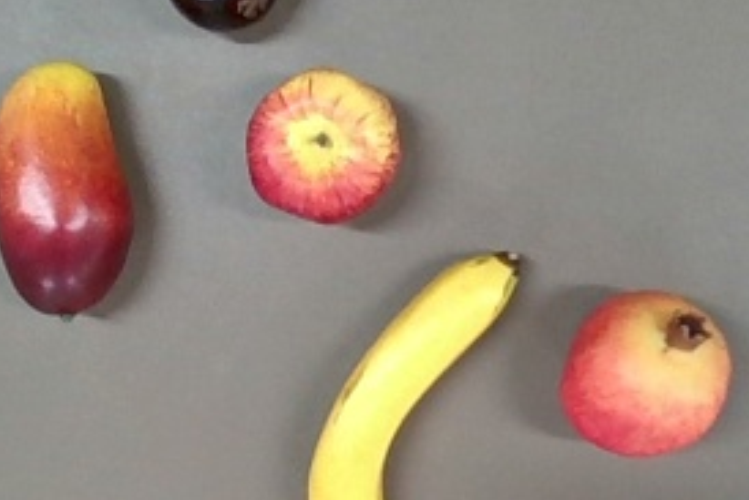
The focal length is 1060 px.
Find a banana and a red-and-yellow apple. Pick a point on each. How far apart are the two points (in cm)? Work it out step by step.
Banana: at (466, 296), depth ≈ 50.9 cm
Red-and-yellow apple: at (326, 140), depth ≈ 47.3 cm
Offset in the image plane ≈ 9.3 cm
Depth offset = 50.9 - 47.3 = 3.6 cm
Straight-line distance = √(offset in the image plane² + depth offset²) = √(9.3² + 3.6²) = 10.0 cm
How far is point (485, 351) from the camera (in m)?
0.548
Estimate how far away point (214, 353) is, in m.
0.560
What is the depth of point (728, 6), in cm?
50.9
